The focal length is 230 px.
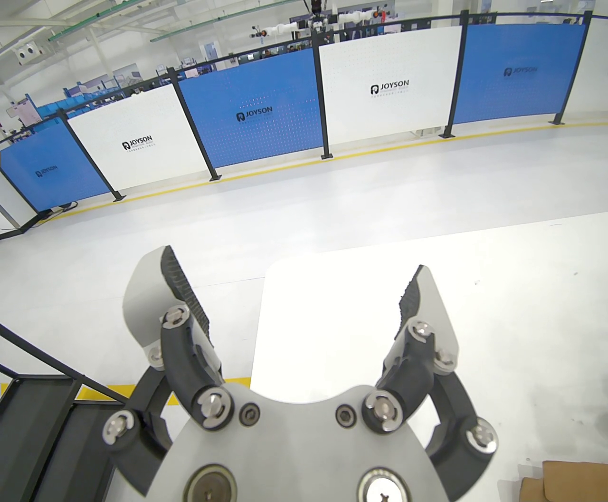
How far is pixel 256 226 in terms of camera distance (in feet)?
6.21

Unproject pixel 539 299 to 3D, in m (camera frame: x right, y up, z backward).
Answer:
(0.390, -0.067, -0.336)

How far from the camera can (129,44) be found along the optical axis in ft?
12.55

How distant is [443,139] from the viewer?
7.807ft

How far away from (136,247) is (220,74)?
178.5 cm

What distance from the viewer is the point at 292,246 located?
5.407 feet

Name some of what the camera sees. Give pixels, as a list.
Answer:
- carton (566, 480)

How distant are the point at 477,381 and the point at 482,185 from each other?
6.696 feet

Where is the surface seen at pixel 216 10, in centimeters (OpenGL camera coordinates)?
(-142.1, 440.2, -372.3)

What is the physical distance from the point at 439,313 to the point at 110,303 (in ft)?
6.70

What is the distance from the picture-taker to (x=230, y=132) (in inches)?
94.98

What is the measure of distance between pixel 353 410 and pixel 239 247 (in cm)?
174.1

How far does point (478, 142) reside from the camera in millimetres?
2214

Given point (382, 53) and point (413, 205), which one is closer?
point (413, 205)

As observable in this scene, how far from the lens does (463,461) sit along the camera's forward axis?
60 millimetres

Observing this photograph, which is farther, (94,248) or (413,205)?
(94,248)

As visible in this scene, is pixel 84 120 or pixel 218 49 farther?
pixel 218 49

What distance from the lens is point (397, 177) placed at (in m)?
2.01
